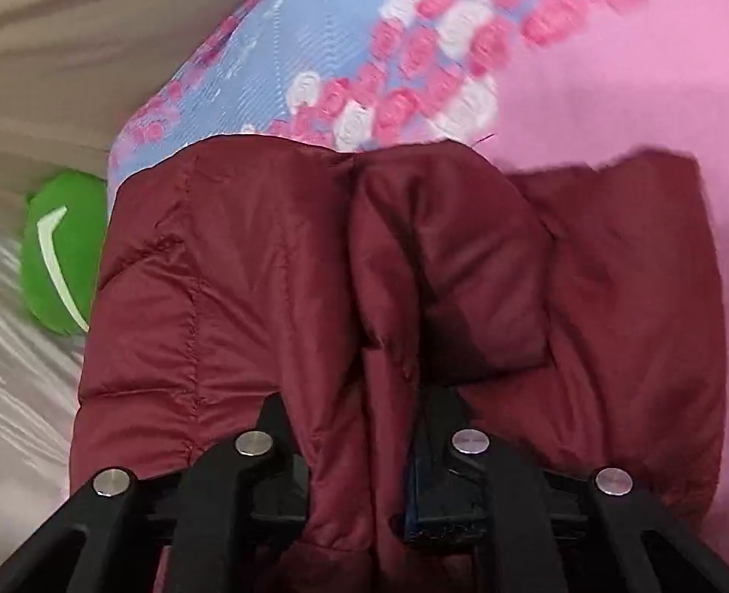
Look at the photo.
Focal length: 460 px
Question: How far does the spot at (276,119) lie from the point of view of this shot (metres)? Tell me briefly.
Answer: Somewhere near 0.316m.

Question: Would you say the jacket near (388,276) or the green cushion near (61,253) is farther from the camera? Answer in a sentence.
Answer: The farther one is the green cushion.

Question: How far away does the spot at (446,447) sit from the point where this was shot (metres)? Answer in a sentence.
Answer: It's roughly 0.082m from the lens.

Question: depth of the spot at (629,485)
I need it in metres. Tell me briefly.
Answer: Depth: 0.066m.

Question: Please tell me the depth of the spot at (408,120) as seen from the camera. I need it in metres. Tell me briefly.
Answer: Depth: 0.200m.

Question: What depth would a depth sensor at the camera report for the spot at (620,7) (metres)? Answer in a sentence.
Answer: It's about 0.111m away.

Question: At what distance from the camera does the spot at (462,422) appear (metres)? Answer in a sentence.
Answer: It's roughly 0.088m from the lens.

